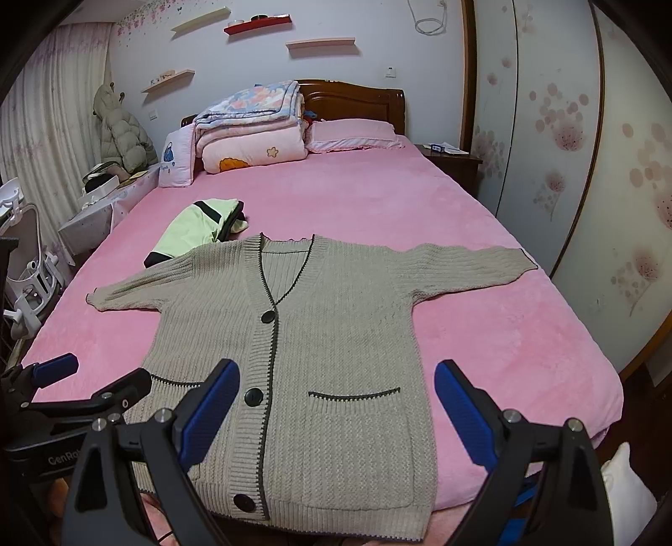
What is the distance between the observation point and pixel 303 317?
1.506 feet

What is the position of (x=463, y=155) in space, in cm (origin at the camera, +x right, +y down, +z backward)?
(94.6, -99.6, -154.5)

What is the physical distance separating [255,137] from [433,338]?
4.475 feet

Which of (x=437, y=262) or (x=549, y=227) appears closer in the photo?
(x=437, y=262)

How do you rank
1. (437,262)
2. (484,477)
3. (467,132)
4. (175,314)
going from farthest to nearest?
(467,132)
(437,262)
(175,314)
(484,477)

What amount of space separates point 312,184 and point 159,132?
182.0cm

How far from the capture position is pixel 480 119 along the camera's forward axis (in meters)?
1.494

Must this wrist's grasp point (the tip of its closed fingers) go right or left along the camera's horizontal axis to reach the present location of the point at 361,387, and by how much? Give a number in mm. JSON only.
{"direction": "right", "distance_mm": 34}

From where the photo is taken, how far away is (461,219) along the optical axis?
0.746 meters

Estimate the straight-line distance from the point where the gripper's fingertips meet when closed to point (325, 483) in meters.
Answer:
0.230

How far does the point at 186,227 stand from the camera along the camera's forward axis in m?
0.697

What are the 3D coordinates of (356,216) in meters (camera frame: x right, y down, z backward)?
(0.061, -0.225, -0.774)

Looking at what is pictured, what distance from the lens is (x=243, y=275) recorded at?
569 millimetres

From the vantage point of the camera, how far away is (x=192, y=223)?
71.1 centimetres

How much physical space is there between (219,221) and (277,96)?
3.269ft

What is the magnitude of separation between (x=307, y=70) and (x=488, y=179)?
1.624 m

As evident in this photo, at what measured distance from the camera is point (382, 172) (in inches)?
43.00

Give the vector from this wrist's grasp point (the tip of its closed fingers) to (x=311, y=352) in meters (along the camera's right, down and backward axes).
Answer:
(-0.042, 0.063, -0.267)

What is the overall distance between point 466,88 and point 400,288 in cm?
211.8

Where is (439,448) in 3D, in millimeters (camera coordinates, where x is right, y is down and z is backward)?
(134, 208, -267)

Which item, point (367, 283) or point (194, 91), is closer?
point (367, 283)

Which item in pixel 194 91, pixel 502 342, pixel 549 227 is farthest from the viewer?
pixel 194 91

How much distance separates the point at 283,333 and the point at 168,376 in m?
0.224

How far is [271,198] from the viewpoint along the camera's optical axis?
36.27 inches

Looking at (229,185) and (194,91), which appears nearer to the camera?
(229,185)

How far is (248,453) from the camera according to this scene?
26.8cm

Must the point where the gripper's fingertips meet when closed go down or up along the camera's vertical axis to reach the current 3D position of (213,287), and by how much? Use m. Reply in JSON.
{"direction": "up", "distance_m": 0.039}
